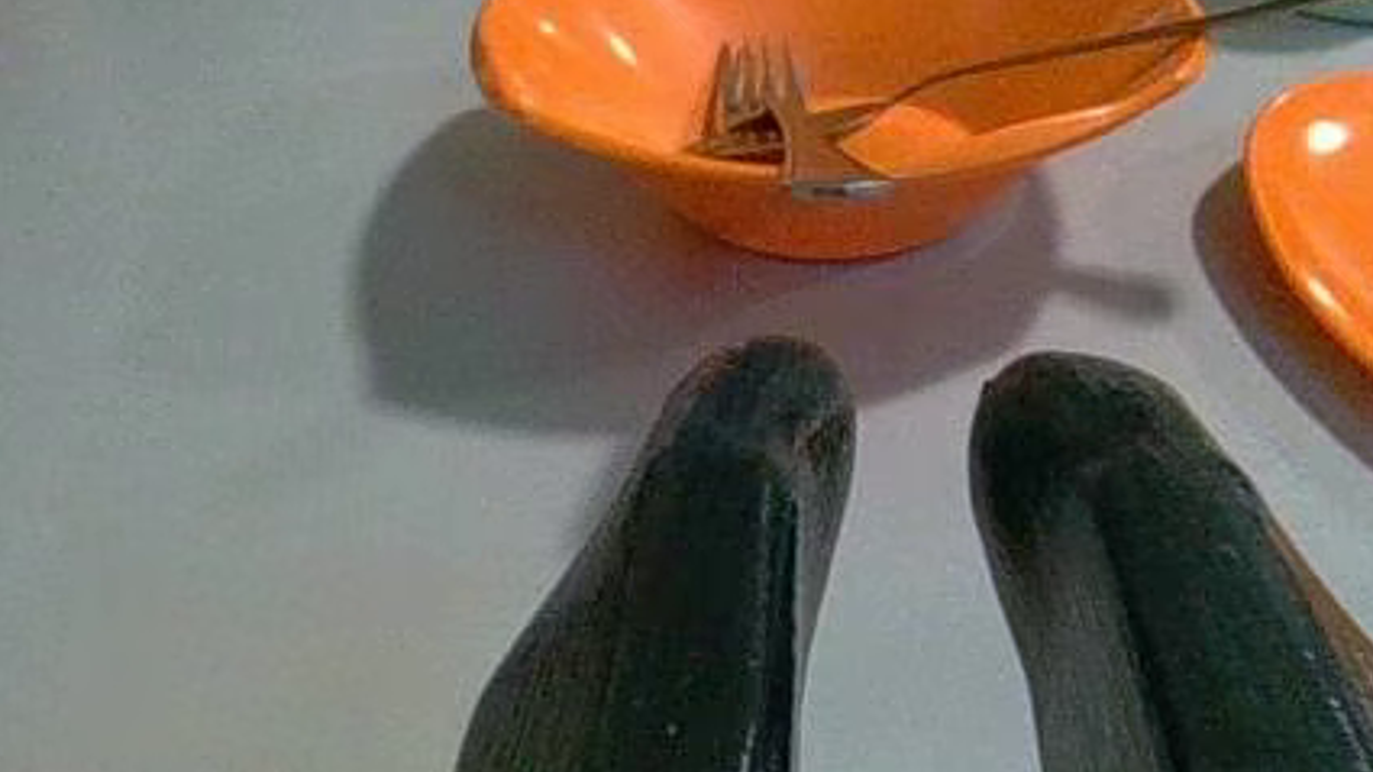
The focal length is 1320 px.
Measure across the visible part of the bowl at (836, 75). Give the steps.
Real span ≈ 16.5 cm
Edge pixels: (484, 97), (1206, 52)
Span in the image = √((1206 − 484)² + (97 − 52)²) = 723 px
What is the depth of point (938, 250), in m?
0.345
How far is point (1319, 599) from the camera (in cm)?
7.1
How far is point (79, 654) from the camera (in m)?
0.241
